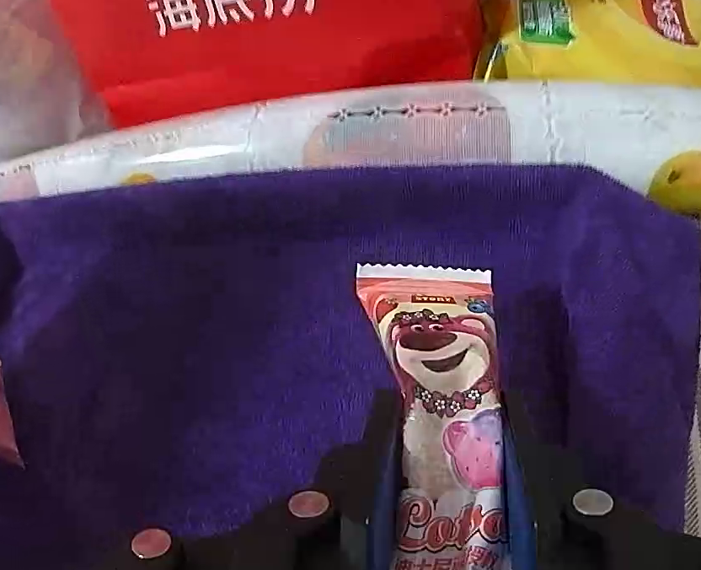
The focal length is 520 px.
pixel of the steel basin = no steel basin visible
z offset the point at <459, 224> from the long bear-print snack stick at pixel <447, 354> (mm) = 71
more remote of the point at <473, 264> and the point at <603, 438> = point at <473, 264>
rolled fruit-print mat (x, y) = <540, 146>
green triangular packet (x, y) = not in the image
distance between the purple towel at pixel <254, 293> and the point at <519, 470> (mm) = 146
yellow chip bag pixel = <612, 32>
